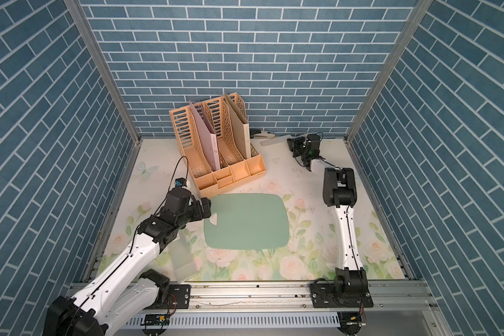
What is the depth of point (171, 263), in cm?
81.4
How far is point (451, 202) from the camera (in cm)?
68.5
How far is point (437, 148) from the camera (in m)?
0.731
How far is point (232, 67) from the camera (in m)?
0.956
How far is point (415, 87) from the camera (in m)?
0.825
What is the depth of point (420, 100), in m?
0.798
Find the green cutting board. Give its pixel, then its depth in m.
(246, 222), 0.923 m
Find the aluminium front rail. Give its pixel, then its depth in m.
(422, 295), 0.780 m
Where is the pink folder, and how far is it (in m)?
(208, 138), 0.834 m
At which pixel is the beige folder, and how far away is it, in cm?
(242, 125), 86.7 cm
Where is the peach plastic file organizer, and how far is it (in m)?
(213, 134), 0.825 m
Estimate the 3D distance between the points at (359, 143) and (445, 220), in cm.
56.4
